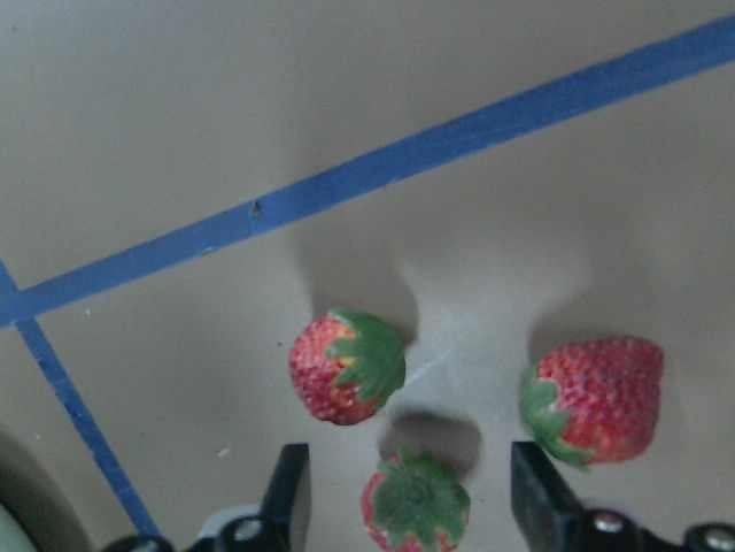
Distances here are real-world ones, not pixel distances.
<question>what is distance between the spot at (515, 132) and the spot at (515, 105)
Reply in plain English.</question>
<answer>The segment joining the spot at (515, 132) and the spot at (515, 105) has a length of 0.7 cm.</answer>
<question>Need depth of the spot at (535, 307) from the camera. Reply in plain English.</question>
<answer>From the lens, the spot at (535, 307) is about 14.7 cm away.</answer>
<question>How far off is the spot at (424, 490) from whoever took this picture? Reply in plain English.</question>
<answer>The spot at (424, 490) lies at roughly 15.0 cm from the camera.</answer>
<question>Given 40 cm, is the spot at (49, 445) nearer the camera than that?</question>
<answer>Yes.</answer>
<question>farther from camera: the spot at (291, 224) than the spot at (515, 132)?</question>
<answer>Yes.</answer>
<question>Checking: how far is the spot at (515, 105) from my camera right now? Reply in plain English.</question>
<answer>Relative to the camera, the spot at (515, 105) sits at a depth of 13.1 cm.</answer>
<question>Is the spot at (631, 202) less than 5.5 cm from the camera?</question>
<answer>No.</answer>
